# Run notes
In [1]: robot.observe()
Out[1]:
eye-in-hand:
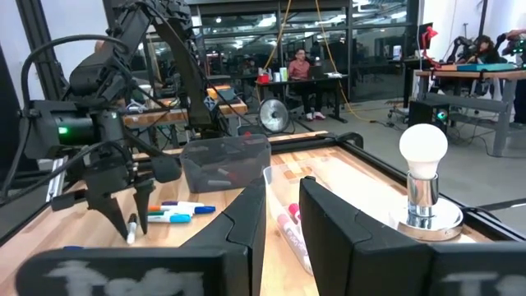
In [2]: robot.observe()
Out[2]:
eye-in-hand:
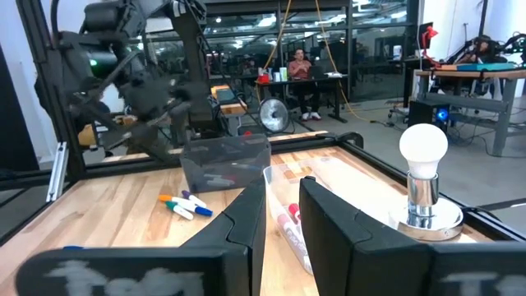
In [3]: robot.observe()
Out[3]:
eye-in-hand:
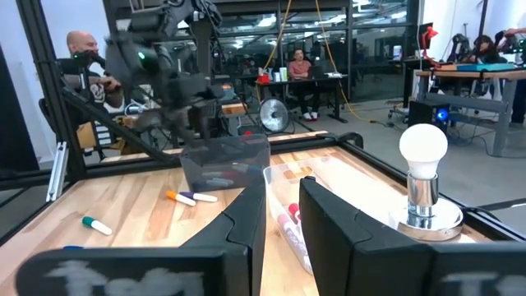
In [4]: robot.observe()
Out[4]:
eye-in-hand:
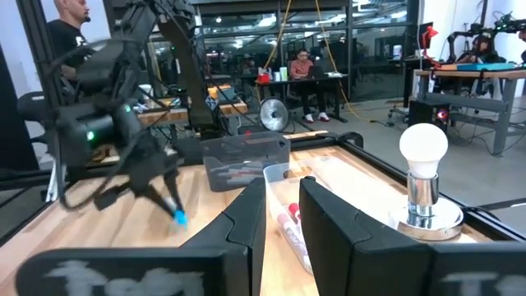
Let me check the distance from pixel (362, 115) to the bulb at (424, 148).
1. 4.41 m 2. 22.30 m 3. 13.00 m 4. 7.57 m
1.
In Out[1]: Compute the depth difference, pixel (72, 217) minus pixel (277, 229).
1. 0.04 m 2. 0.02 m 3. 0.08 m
3.
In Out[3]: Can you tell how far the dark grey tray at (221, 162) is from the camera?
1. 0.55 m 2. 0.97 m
1.
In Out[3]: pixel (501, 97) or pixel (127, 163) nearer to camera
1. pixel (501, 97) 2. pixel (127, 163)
2.
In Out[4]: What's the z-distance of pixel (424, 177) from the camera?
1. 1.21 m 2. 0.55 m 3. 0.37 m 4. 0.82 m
3.
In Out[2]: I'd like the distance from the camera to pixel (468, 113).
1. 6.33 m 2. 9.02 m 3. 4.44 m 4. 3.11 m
4.
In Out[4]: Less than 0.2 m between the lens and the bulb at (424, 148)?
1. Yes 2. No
2.
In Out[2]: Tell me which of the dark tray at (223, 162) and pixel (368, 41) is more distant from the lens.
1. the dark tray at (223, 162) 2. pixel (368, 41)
2.
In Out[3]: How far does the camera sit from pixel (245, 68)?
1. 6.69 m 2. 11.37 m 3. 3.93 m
3.
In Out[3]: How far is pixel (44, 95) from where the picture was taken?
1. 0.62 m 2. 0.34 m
1.
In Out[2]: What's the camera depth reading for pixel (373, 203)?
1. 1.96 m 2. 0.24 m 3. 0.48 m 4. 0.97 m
3.
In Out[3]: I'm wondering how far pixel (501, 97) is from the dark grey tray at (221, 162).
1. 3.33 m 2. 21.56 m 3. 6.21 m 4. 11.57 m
1.
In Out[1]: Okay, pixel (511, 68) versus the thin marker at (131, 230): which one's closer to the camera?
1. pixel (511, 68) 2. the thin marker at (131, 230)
2.
